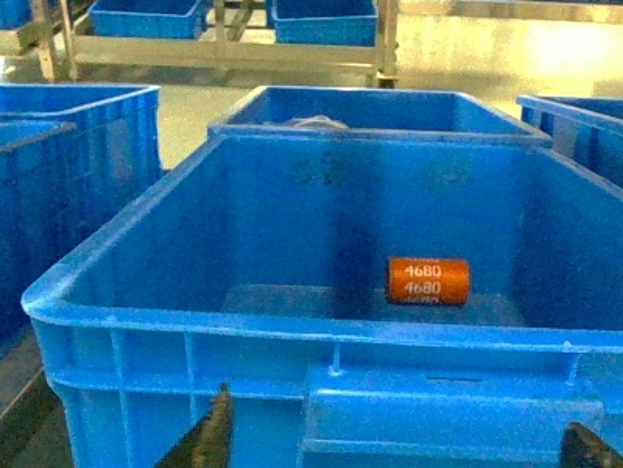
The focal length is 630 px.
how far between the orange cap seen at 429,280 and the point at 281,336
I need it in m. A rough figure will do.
0.40 metres.
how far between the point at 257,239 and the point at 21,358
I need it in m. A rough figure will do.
0.24 metres.
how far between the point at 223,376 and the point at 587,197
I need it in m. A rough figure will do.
0.34 metres.
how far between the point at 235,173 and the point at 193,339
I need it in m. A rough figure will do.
0.40 metres.
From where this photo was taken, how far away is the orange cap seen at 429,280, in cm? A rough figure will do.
59 centimetres.
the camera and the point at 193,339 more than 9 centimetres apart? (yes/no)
Yes.
